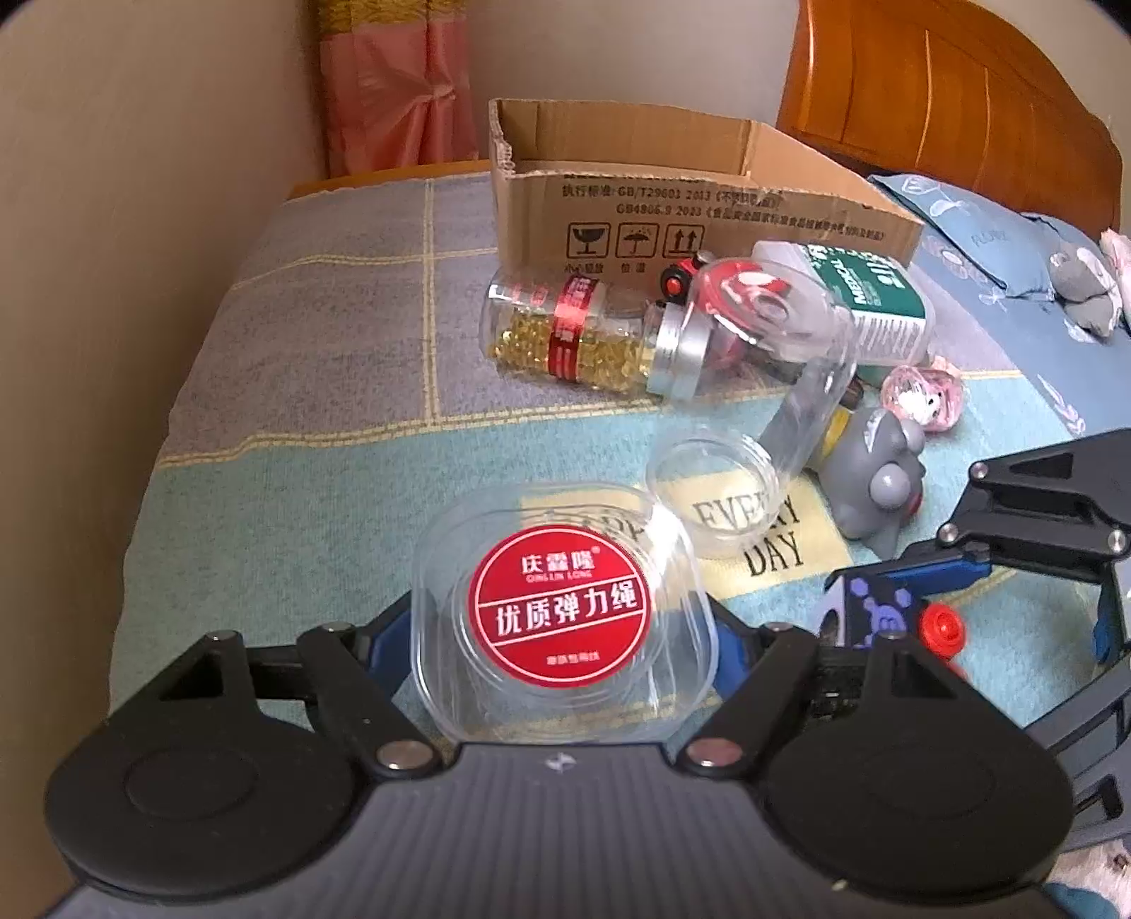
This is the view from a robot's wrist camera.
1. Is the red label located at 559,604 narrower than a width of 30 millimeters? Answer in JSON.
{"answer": false}
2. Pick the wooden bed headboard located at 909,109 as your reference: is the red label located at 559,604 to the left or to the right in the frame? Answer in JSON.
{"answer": "left"}
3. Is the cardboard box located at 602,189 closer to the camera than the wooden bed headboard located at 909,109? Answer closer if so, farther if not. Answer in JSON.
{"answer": "closer"}
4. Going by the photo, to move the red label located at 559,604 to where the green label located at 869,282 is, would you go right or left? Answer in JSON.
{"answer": "right"}
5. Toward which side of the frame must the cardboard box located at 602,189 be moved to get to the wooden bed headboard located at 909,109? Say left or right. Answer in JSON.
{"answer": "right"}
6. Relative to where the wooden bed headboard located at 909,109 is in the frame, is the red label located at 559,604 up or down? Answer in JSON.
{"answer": "down"}
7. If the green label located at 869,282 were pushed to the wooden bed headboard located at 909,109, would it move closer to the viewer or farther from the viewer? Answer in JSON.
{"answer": "farther"}
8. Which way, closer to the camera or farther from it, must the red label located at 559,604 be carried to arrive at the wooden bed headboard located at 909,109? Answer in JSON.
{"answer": "farther"}
